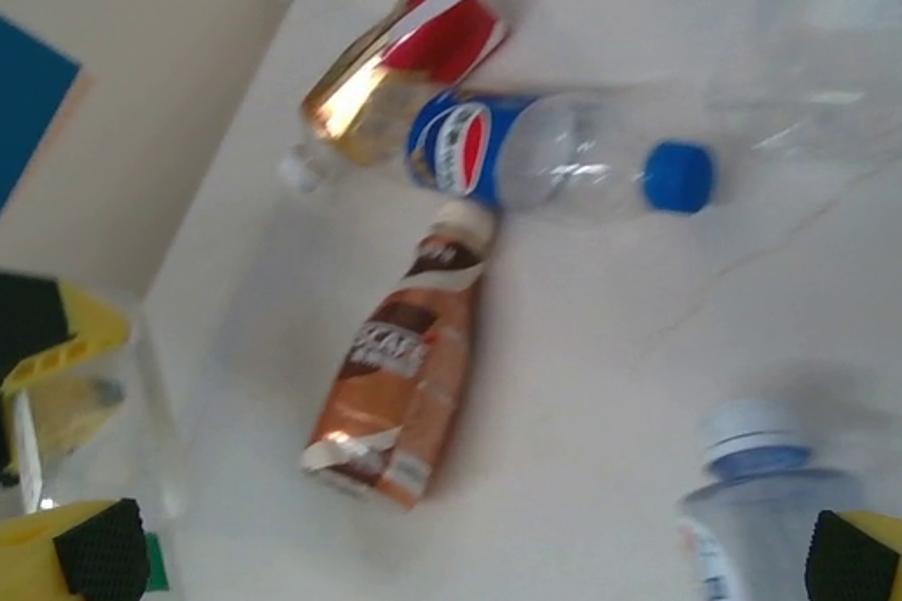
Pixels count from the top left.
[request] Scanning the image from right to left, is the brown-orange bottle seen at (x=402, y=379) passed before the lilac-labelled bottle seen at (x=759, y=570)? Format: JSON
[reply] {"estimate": "no"}
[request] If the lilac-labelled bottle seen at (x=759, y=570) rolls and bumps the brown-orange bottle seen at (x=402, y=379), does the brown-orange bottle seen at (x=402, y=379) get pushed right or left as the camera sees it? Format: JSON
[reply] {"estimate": "left"}
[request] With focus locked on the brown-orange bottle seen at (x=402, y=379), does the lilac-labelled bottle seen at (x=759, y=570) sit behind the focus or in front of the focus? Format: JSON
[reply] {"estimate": "in front of the focus"}
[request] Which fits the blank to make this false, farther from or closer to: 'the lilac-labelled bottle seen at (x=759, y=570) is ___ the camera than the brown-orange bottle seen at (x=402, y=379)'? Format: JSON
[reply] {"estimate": "farther from"}
